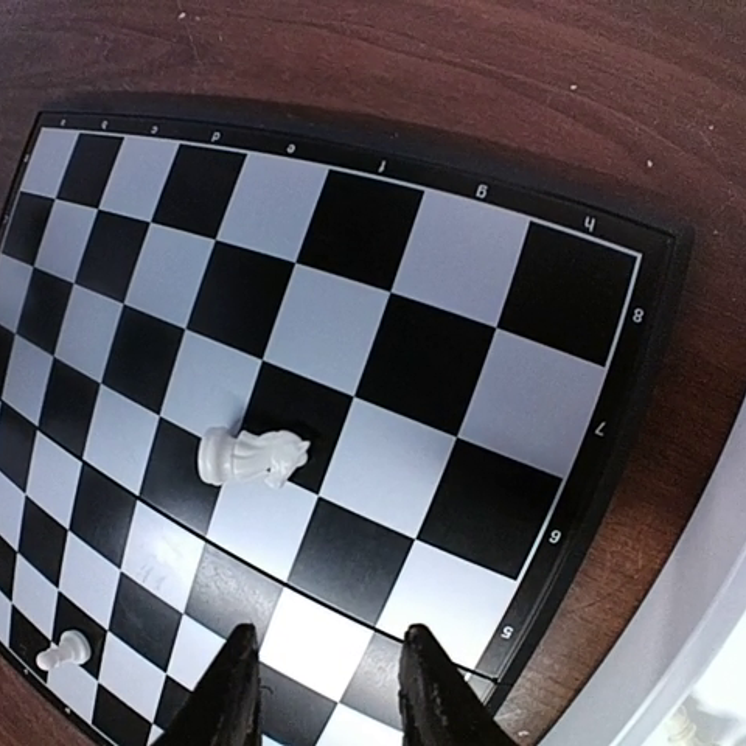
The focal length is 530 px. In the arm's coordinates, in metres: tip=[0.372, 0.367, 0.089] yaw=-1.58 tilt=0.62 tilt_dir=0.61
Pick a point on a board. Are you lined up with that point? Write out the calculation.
Board: pixel (454, 325)
Spot straight below the gripper: (405, 571)
Offset right in the picture ≈ 0.015 m
Offset up in the picture ≈ 0.069 m
Picture right, in the arm's axes = (cos(yaw), sin(yaw)) = (cos(-1.58), sin(-1.58)) = (-0.009, -1.000)
Picture up, in the arm's axes = (-sin(yaw), cos(yaw)) = (1.000, -0.009)
Move = offset right × picture right + offset up × picture up = 0.015 × (-0.009, -1.000) + 0.069 × (1.000, -0.009) = (0.069, -0.016) m
Target = tip + move = (0.372, 0.367) + (0.069, -0.016) = (0.441, 0.351) m
Length of the move = √(0.069² + (-0.016)²) = 0.071 m
Lined up (within 0.02 m)? 0.071 ≥ 0.02, so no
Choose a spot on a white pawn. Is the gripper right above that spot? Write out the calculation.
White pawn: pixel (73, 648)
Spot straight below the gripper: (405, 571)
Offset right in the picture ≈ -0.139 m
Offset up in the picture ≈ -0.054 m
Picture right, in the arm's axes = (cos(yaw), sin(yaw)) = (cos(-1.58), sin(-1.58)) = (-0.009, -1.000)
Picture up, in the arm's axes = (-sin(yaw), cos(yaw)) = (1.000, -0.009)
Move = offset right × picture right + offset up × picture up = -0.139 × (-0.009, -1.000) + (-0.054) × (1.000, -0.009) = (-0.053, 0.139) m
Target = tip + move = (0.372, 0.367) + (-0.053, 0.139) = (0.319, 0.506) m
Length of the move = √((-0.053)² + 0.139²) = 0.149 m
Lined up (within 0.02 m)? 0.149 ≥ 0.02, so no
